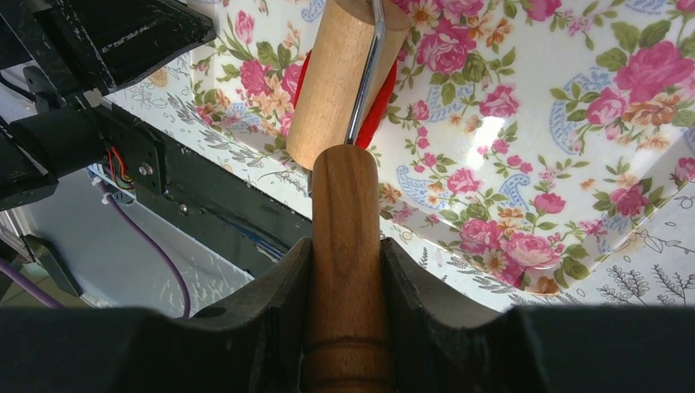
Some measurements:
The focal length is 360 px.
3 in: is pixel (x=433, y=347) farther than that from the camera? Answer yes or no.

no

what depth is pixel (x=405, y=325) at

3.5 in

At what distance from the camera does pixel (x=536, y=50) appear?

6.8 in

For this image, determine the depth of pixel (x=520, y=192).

8.3 in

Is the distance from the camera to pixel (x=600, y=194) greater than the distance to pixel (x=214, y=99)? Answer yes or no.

no

